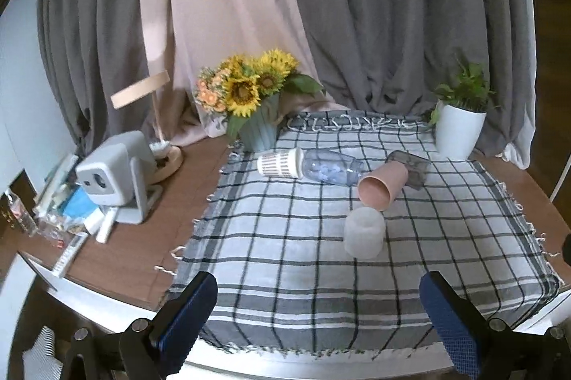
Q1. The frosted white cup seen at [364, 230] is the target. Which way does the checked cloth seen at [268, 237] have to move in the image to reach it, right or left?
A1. right

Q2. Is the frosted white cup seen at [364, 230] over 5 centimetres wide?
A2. yep

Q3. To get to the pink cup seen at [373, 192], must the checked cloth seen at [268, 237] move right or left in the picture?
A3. right

